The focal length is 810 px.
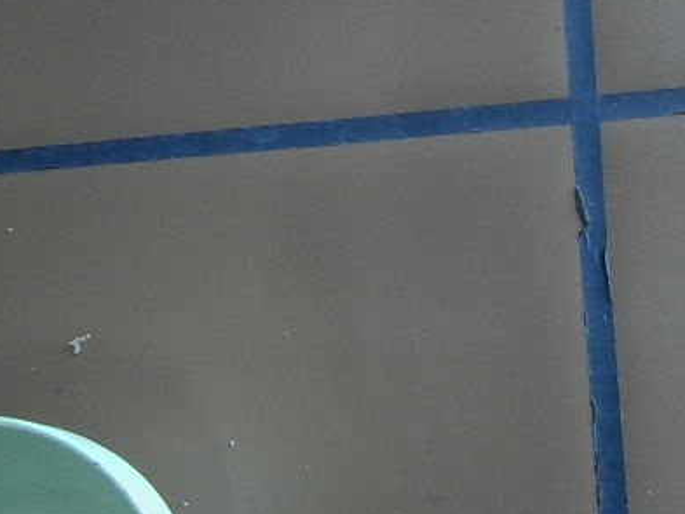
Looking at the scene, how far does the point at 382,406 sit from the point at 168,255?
102 millimetres

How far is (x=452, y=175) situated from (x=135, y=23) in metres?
0.143

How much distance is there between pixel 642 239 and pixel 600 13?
8.6 cm

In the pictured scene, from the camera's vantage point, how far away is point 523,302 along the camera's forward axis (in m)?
0.289

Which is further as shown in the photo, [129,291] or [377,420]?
[129,291]

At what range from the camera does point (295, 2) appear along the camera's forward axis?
1.053 ft

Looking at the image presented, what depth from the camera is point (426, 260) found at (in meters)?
0.299

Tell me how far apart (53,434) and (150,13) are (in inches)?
6.70

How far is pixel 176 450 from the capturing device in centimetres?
31.1

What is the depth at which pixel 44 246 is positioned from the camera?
33.2 centimetres

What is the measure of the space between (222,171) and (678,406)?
0.628ft

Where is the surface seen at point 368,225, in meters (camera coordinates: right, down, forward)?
(0.010, -0.012, 0.305)

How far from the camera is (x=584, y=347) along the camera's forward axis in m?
0.283

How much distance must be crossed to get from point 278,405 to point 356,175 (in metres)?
0.092

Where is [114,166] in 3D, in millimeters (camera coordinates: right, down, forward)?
(-90, -36, 329)

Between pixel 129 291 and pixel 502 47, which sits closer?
pixel 502 47

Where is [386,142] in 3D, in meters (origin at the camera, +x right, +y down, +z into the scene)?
(0.017, -0.044, 0.307)

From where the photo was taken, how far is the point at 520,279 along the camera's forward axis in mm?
291

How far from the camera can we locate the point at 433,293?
0.297 meters

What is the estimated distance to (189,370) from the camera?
314 millimetres

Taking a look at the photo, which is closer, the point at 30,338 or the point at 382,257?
the point at 382,257
